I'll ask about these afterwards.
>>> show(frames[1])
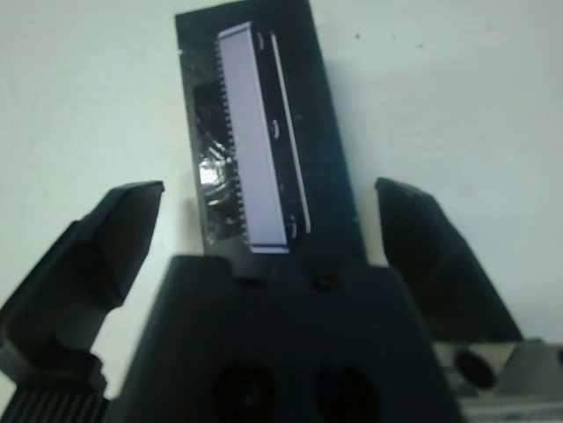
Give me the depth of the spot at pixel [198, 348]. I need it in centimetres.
4.2
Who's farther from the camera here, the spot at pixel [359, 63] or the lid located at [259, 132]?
spot at pixel [359, 63]
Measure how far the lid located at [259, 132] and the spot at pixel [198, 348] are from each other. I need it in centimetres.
7.2
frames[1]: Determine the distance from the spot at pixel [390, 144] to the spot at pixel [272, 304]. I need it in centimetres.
10.1
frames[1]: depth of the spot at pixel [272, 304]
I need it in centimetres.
4.9
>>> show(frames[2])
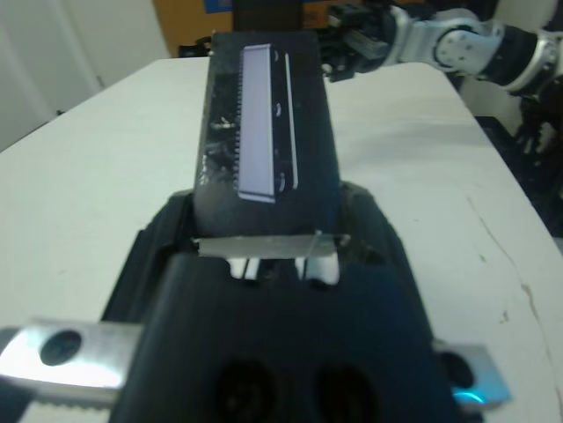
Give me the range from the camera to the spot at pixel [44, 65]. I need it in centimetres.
217.2
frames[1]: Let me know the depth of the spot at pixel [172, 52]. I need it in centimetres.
14.8
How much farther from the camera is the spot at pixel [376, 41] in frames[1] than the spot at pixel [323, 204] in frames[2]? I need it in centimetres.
4.0
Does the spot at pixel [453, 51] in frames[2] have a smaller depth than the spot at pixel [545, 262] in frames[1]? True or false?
False.
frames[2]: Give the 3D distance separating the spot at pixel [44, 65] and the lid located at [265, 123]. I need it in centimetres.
308.9
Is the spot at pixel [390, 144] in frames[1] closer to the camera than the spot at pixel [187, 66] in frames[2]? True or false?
True.
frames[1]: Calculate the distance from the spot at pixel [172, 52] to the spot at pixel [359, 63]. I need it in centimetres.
10.4
